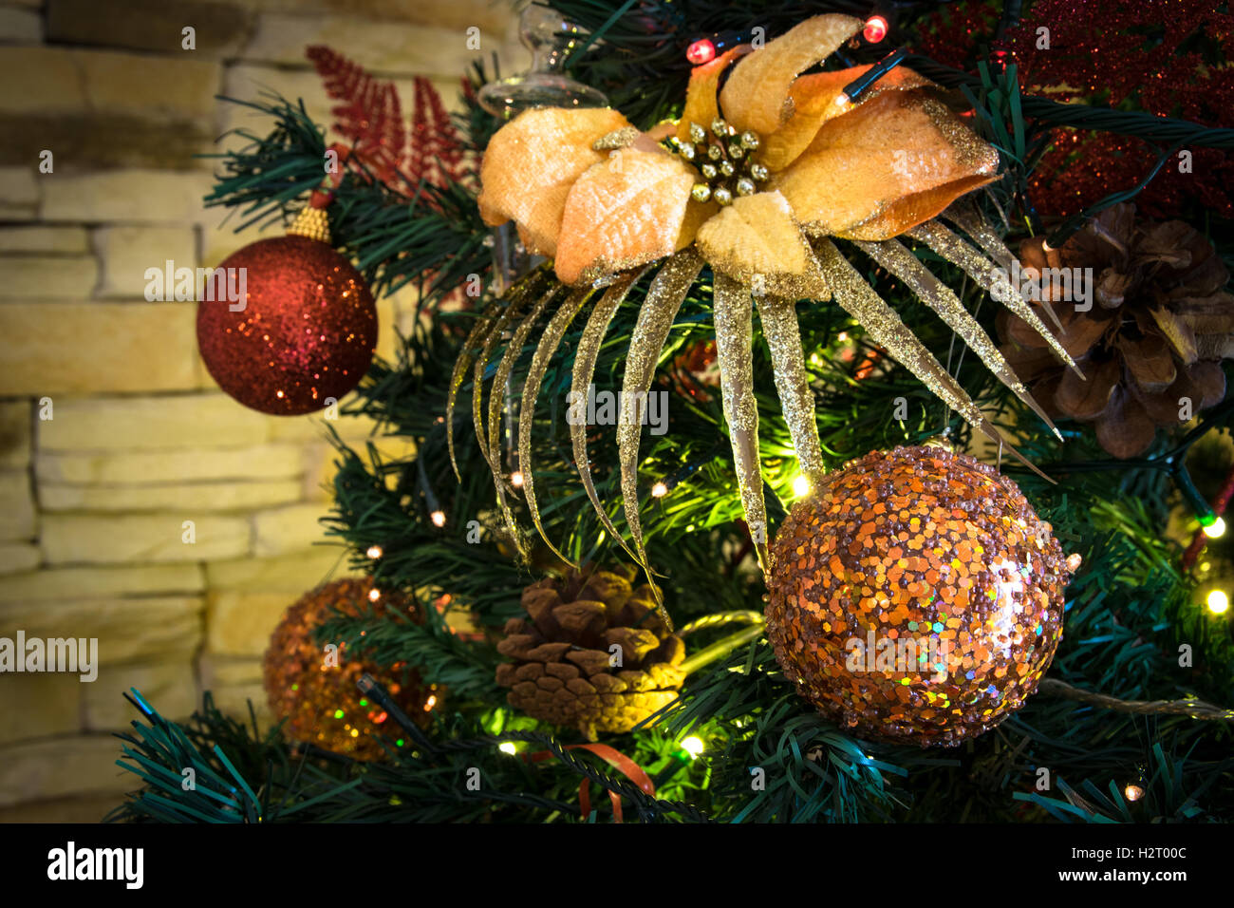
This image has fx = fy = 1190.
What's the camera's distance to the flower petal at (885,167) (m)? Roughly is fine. 0.31 m
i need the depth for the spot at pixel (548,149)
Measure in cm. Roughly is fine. 33 cm
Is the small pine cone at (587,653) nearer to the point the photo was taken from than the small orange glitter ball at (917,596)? no
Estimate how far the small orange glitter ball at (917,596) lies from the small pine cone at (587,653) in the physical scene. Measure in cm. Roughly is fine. 12 cm
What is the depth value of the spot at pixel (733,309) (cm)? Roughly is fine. 31 cm
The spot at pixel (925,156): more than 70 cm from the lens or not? no
